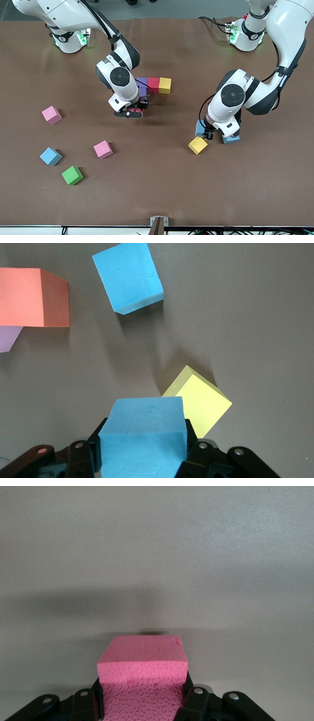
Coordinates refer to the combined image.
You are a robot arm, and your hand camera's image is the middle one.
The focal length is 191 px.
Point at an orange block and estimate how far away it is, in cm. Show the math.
Pixel: (29, 296)
Opposite edges: (35, 268), (35, 326)
Span in pixels = 326 - 268 = 58 px
True span: about 6.2 cm
Depth = focal length * true span / span in pixels = 191 * 6.2 / 58 = 20.4 cm
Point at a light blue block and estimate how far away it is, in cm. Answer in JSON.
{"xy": [145, 424], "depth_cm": 13.0}
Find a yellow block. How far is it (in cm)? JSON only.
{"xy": [198, 407], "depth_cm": 22.6}
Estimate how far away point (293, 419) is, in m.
0.291
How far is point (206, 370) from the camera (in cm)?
27.9
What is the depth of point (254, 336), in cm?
26.9
